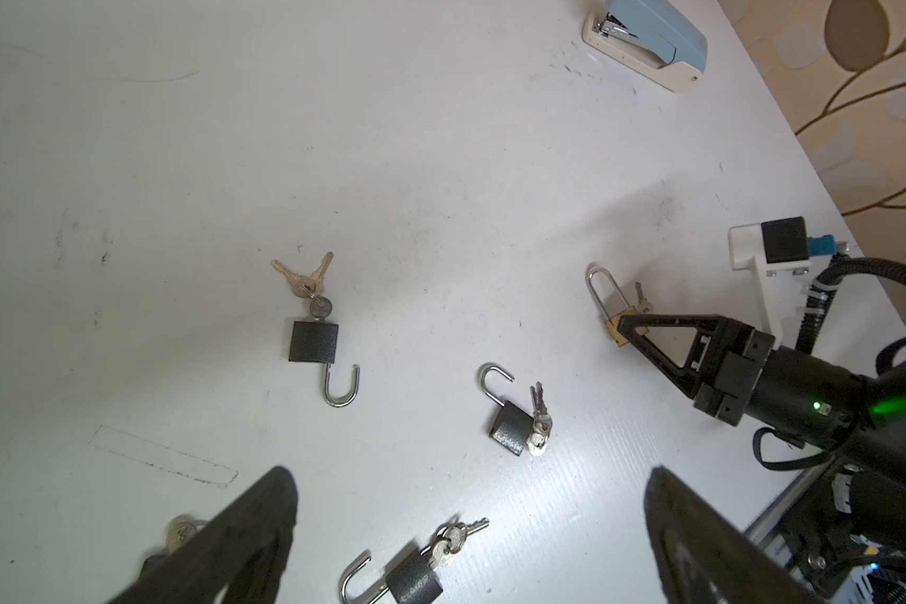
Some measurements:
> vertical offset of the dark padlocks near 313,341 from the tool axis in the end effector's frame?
2.5 in down
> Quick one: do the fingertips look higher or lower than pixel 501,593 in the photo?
higher
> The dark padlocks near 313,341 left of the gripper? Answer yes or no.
yes
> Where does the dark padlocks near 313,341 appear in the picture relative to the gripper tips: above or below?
above
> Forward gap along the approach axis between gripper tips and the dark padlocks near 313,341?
6.3 in
